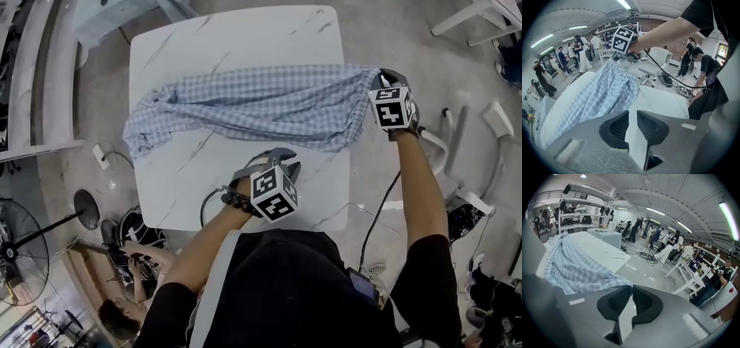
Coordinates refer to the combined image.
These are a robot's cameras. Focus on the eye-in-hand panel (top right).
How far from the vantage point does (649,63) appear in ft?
4.16

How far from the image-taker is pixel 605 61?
2585 millimetres

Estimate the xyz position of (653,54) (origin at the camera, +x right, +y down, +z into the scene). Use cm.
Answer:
(52.0, -76.3, 109.5)

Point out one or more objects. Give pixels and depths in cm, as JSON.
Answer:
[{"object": "shirt", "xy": [600, 95], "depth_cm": 18.7}]

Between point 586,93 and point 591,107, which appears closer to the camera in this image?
point 591,107

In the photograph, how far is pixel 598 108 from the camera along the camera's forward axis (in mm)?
150

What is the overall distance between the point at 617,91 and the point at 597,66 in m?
2.74

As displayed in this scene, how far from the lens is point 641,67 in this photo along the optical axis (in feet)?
3.55

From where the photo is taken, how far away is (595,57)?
349.2 cm

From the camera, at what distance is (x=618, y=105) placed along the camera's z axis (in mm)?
164

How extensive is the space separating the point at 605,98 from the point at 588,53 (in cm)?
463.1

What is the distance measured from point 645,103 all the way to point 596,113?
17.0 centimetres

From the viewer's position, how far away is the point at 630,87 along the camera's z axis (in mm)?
224

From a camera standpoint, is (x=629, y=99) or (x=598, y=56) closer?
(x=629, y=99)

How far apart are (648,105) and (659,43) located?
246 millimetres

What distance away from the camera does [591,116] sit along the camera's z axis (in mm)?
124

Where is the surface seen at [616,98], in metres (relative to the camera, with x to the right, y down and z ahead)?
(-0.057, 0.049, 0.177)

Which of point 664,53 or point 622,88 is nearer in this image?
point 622,88
